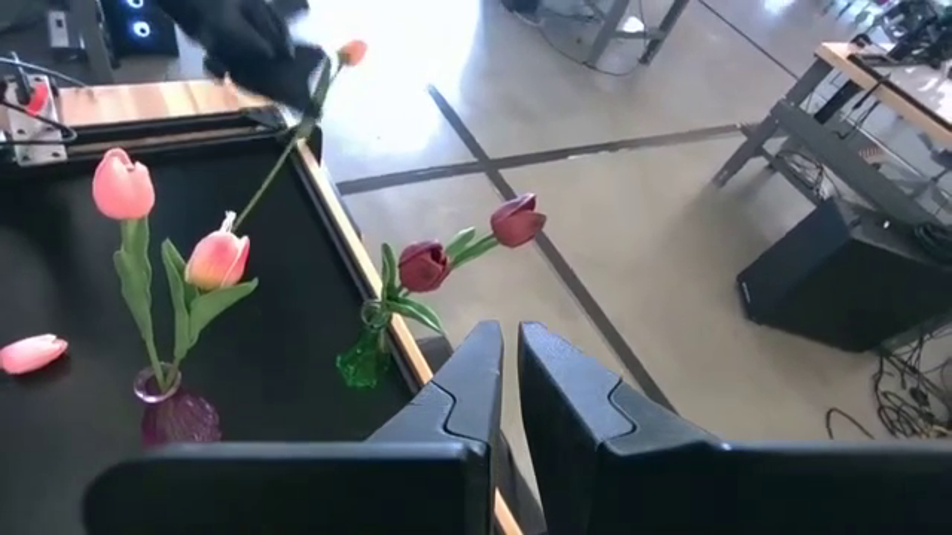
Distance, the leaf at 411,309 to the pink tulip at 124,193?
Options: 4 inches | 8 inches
8 inches
